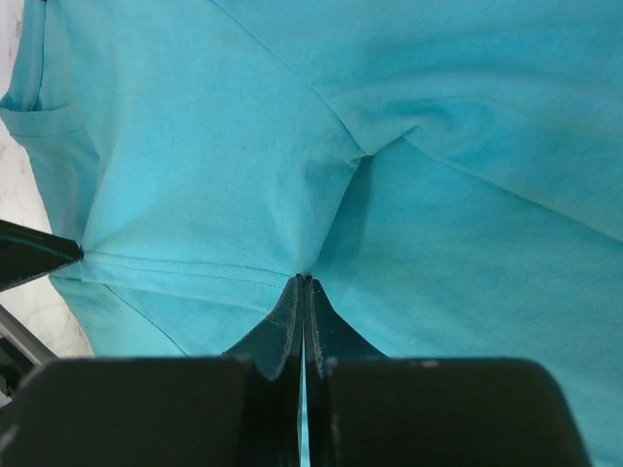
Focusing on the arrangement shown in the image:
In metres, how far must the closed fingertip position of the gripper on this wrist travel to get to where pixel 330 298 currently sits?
0.031

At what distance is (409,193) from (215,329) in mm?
141

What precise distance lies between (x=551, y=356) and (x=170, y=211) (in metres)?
0.181

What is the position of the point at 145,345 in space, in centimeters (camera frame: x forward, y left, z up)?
(26.7, 11.6, -7.9)

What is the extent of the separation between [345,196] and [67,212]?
0.686ft

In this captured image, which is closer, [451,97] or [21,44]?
[451,97]

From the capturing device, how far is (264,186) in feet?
0.556

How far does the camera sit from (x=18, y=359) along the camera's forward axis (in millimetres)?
387

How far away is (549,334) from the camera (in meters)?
0.134

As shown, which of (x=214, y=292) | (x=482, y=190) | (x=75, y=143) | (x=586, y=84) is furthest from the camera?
(x=75, y=143)

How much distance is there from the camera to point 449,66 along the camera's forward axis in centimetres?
12.5

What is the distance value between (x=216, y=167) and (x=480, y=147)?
11.4 centimetres

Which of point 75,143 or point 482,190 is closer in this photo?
point 482,190

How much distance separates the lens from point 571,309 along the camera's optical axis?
0.421ft

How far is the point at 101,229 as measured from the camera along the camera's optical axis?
0.228m

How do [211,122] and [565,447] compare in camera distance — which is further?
[211,122]

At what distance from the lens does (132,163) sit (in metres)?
0.204

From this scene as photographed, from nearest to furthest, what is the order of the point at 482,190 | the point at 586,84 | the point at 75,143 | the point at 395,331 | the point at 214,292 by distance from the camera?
the point at 586,84 < the point at 482,190 < the point at 395,331 < the point at 214,292 < the point at 75,143

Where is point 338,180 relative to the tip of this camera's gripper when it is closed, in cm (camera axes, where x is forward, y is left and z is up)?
(0.4, -1.3, 4.2)

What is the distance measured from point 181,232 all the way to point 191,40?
0.092 metres

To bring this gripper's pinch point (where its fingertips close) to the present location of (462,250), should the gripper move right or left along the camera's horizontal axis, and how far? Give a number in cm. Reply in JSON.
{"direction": "right", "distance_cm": 5.9}

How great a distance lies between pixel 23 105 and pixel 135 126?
118mm

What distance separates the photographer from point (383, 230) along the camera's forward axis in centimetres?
15.5

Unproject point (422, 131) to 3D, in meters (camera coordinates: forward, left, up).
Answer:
(0.134, -0.040, 0.036)

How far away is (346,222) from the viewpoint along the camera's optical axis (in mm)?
162

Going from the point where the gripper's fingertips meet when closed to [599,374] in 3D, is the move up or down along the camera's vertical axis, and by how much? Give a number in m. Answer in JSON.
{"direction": "down", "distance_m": 0.027}

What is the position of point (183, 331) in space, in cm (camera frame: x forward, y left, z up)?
(23.9, 7.9, -6.1)
